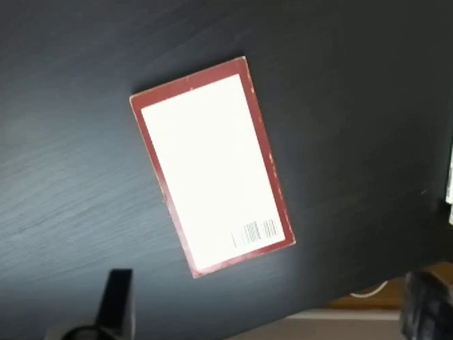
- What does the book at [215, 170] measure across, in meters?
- 0.109 m.
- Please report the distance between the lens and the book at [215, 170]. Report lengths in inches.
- 18.8 in.
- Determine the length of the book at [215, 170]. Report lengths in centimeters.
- 19.0 cm.
